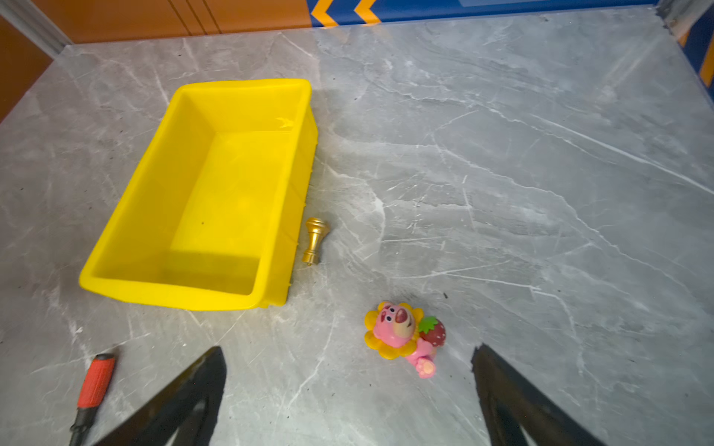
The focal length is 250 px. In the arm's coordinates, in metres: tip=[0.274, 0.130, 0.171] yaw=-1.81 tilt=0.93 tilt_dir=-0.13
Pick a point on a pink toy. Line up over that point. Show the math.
Pink toy: pixel (402, 333)
Going straight down, the gripper lands at: (370, 350)
Error right in the image ≈ 0.027 m
Error up in the image ≈ 0.012 m
Image right, in the arm's axes = (cos(yaw), sin(yaw)) = (cos(-1.81), sin(-1.81)) = (-0.237, -0.972)
Image up, in the arm's axes = (-sin(yaw), cos(yaw)) = (0.972, -0.237)
Move = error right · image right + error up · image up = 0.027 · (-0.237, -0.972) + 0.012 · (0.972, -0.237) = (0.005, -0.029) m
New position = tip + move = (0.274, 0.130) + (0.005, -0.029) = (0.279, 0.101) m
Distance to move = √(0.005² + (-0.029)²) = 0.029 m
Already lined up (within 0.02 m)? 0.029 ≥ 0.02, so no
